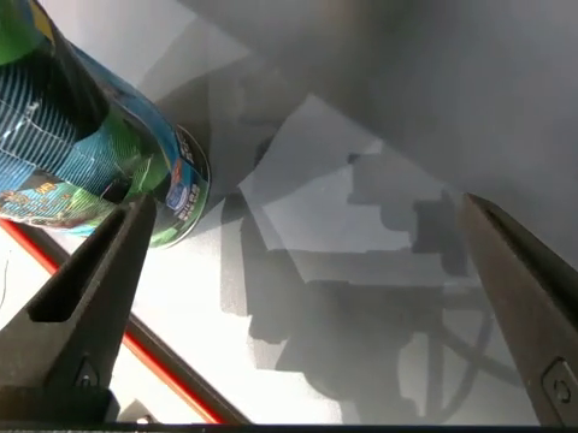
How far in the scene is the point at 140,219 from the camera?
110 mm

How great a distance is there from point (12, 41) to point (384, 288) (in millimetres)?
168

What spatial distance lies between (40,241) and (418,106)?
8.46 inches

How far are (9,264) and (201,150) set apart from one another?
5.15 inches

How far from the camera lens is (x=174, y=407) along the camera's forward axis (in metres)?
0.19

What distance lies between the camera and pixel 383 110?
8.35 inches

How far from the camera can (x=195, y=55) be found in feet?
0.74

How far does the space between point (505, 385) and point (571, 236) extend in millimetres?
79

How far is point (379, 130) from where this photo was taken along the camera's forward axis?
8.25 inches

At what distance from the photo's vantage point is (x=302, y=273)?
0.639 feet

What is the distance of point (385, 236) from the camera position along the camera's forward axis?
197mm

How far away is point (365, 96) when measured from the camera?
0.704 feet

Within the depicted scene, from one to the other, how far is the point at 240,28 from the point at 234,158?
8.0cm

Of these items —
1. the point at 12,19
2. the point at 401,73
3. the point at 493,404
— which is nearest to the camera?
the point at 12,19

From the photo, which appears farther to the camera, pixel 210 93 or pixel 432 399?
pixel 210 93

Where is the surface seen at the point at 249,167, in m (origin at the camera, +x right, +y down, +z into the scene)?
(-0.021, -0.026, 0.211)

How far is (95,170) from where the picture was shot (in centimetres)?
10.9

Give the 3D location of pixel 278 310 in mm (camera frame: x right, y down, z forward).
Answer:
(-5, 46, 191)

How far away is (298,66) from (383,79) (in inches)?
1.88

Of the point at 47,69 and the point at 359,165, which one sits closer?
the point at 47,69

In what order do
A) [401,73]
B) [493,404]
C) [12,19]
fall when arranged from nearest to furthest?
1. [12,19]
2. [493,404]
3. [401,73]

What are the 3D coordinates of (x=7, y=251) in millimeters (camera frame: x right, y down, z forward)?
(-162, 21, 223)

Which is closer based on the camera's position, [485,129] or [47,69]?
[47,69]
